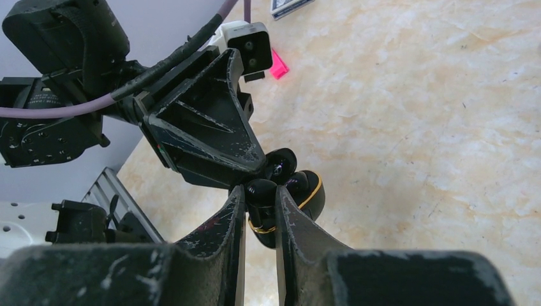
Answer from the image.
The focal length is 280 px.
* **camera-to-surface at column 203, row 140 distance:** 18 cm
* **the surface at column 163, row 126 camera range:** 18 cm
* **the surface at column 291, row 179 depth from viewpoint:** 17 cm
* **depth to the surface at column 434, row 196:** 28 cm
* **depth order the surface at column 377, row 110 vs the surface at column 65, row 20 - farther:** the surface at column 377, row 110
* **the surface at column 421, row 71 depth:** 35 cm
